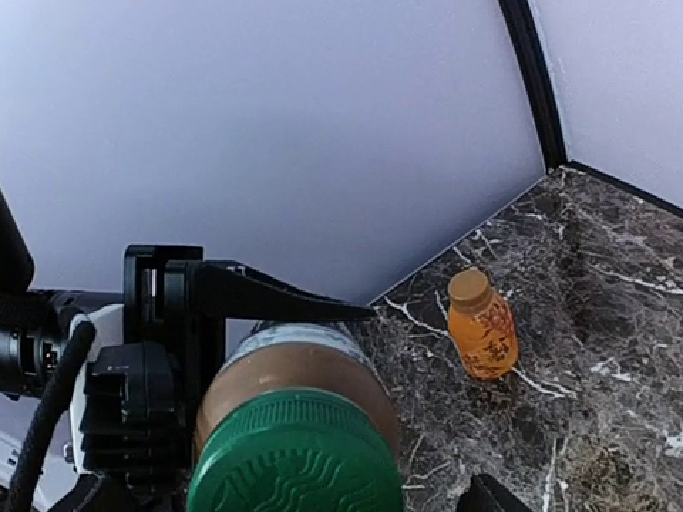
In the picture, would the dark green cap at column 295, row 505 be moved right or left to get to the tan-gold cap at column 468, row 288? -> Right.
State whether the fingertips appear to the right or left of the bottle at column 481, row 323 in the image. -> Left.
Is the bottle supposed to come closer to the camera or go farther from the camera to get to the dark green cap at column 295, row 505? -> Closer.
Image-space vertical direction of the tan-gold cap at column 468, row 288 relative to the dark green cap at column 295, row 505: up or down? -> Up.
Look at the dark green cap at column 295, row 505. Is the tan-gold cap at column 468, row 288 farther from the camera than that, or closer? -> Farther.
